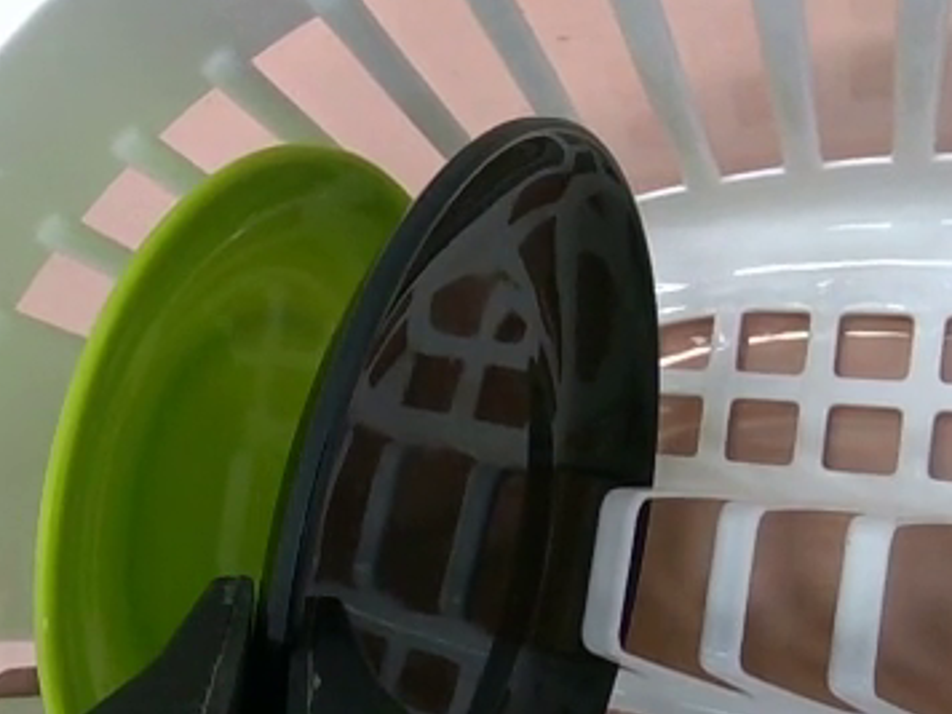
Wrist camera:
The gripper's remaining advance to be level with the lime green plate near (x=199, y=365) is 0.05 metres.
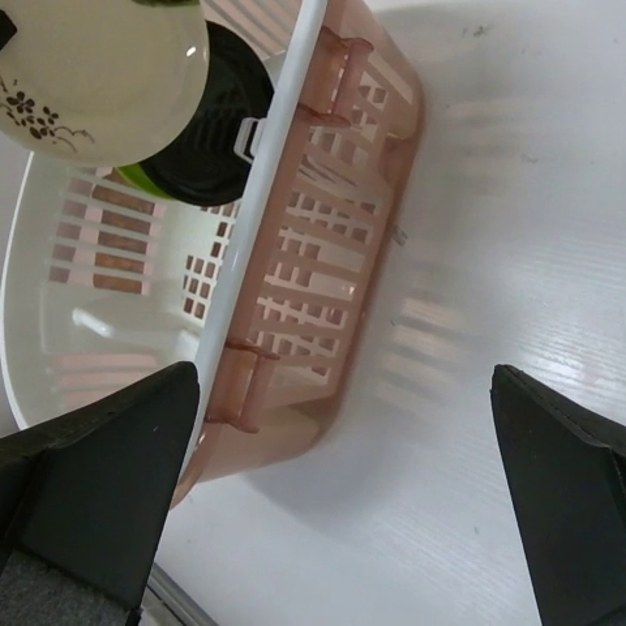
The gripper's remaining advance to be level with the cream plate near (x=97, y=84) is 0.23 metres.
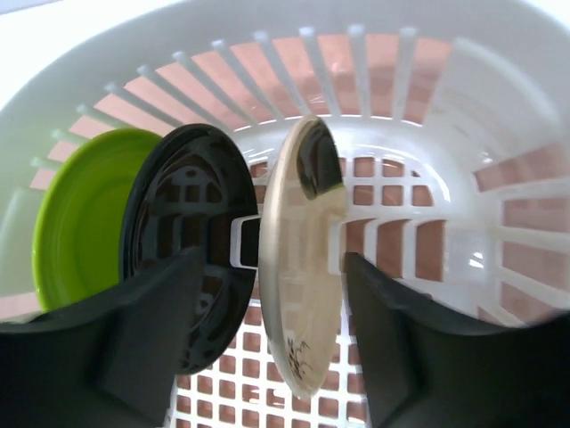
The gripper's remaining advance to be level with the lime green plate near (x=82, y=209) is 0.05 metres.
